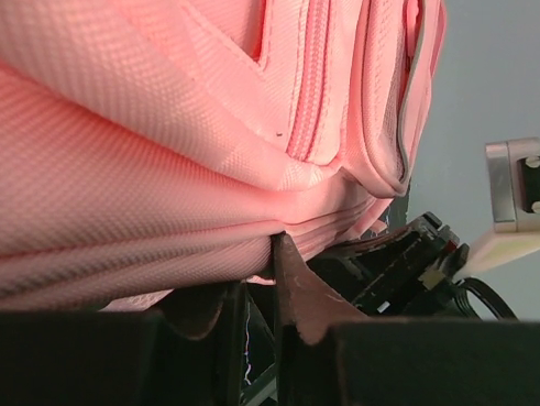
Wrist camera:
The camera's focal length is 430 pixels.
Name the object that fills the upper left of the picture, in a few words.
a pink fabric bag
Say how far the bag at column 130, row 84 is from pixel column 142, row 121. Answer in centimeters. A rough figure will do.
~1 cm
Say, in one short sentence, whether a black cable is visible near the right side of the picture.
Yes, a black cable curves near the lower right.
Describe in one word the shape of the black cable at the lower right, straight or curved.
Curved
